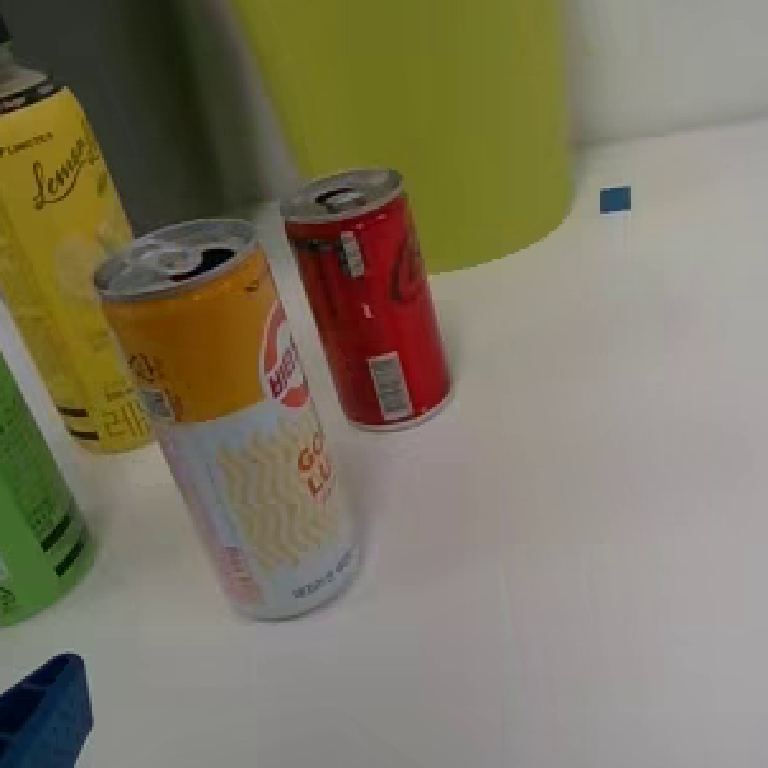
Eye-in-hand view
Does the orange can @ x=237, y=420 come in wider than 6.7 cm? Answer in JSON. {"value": false}
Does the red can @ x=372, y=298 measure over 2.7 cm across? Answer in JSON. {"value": true}
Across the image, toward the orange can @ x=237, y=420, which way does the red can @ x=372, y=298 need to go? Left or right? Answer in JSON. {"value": "left"}
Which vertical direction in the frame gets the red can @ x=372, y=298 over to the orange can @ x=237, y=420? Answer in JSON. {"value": "down"}
